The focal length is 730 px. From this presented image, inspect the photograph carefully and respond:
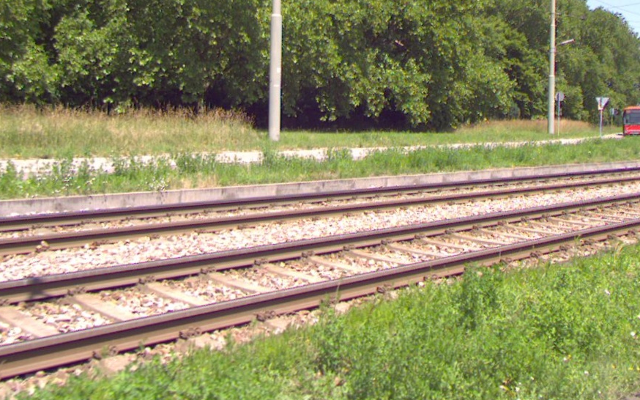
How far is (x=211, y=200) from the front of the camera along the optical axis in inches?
410

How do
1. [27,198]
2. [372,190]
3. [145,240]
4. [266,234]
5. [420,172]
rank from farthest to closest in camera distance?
[420,172] → [372,190] → [27,198] → [266,234] → [145,240]

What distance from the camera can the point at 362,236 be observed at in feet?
27.1

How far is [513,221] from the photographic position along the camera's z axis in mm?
10462

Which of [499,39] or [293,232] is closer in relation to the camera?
[293,232]

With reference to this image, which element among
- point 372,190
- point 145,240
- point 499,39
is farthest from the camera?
point 499,39

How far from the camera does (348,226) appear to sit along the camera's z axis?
29.7ft

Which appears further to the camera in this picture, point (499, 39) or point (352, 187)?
point (499, 39)

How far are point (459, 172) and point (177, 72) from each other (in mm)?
26469

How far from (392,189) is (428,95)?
1456 inches

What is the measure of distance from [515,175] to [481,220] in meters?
8.68

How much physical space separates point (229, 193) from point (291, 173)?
1843 mm

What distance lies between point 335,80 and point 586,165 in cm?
2452

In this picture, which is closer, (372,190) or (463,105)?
(372,190)

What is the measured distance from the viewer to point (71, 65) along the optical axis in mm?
37930

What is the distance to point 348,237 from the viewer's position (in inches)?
316

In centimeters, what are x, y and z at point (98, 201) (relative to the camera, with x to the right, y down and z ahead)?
(-308, 3, 997)

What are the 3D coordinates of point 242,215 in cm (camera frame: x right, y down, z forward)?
(-110, 20, 1024)

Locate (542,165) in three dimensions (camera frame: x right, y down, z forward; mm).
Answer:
(5733, -885, 19194)

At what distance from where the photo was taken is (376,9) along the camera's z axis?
4019cm

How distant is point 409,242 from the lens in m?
8.65

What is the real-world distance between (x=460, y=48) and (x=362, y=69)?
33.3ft

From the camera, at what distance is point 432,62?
4974 cm
